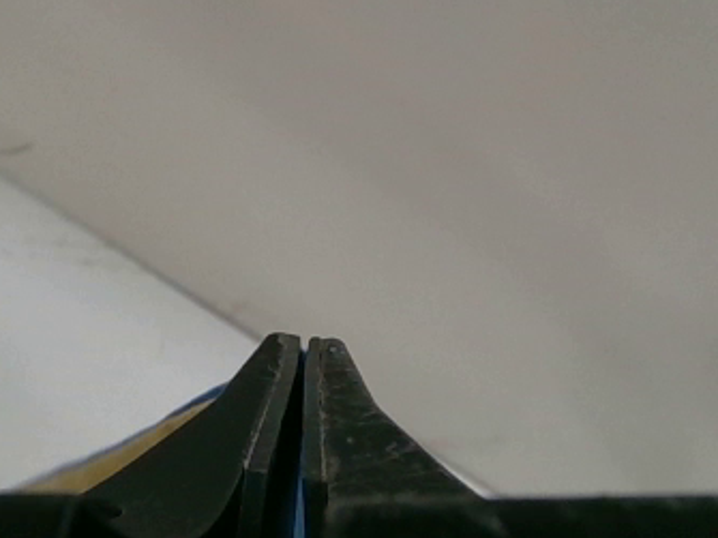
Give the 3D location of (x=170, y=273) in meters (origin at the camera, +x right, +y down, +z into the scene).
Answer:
(-0.165, 0.004, 0.731)

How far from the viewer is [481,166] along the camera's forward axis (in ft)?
1.972

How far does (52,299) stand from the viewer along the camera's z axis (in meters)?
0.661

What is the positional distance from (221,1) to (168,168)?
153 millimetres

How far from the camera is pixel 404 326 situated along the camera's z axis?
71.6 cm

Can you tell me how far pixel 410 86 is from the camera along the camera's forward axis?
572 mm

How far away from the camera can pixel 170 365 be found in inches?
27.23

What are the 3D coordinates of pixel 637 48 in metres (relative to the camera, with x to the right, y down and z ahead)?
(0.173, -0.137, 0.522)

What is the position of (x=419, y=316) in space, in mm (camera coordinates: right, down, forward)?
(50, 39, 705)

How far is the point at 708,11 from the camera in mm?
498

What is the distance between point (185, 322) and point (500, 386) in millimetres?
280

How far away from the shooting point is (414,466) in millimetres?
87

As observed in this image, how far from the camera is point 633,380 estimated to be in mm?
702

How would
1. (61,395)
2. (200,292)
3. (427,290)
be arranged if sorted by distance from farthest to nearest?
(200,292) > (427,290) > (61,395)

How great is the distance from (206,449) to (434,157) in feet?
1.726

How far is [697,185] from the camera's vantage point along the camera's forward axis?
1.885 ft

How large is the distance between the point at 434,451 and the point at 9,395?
0.398m

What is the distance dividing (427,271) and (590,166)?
156mm

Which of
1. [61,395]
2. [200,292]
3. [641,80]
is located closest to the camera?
[641,80]

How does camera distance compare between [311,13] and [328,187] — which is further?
[328,187]

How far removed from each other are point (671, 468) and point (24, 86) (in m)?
0.638

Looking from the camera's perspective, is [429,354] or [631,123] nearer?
[631,123]

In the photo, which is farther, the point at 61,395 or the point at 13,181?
the point at 13,181
